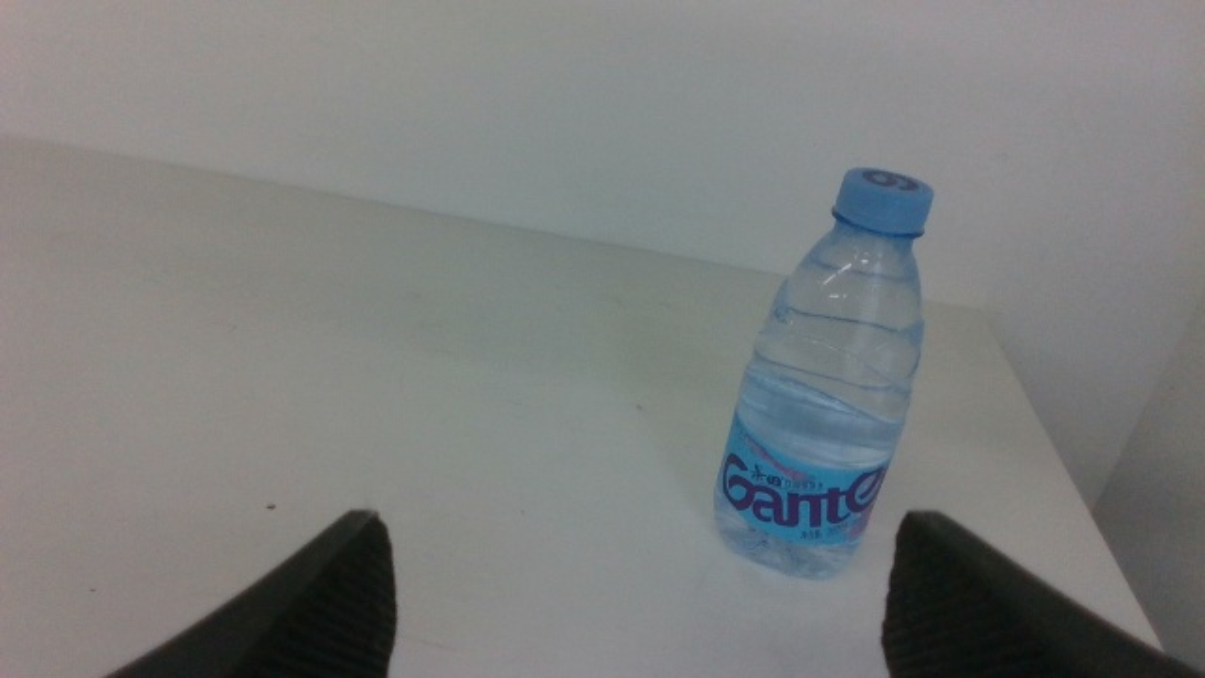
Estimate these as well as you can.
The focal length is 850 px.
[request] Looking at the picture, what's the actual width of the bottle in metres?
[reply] 0.059
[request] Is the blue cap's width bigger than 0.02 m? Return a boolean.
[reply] True
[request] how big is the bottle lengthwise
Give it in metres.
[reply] 0.165
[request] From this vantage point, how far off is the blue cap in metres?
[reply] 0.290
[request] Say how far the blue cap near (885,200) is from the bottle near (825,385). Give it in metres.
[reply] 0.071
